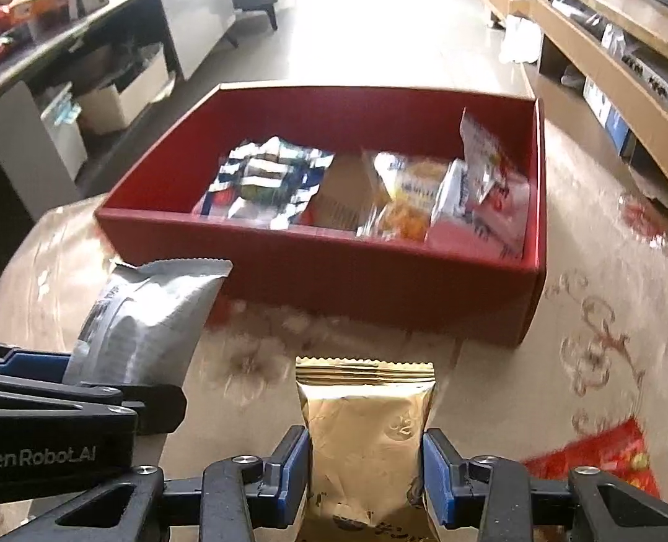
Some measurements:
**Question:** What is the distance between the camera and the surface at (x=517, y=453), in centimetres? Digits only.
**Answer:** 21.2

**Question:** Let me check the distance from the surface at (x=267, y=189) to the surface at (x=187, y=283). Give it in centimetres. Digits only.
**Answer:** 11.2

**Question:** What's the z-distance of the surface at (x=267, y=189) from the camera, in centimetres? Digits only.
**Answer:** 27.6

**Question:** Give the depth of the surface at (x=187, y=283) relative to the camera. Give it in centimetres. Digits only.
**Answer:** 17.9

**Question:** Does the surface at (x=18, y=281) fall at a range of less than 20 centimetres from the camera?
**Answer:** no

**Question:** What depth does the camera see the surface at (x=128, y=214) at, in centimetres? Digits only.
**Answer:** 27.8

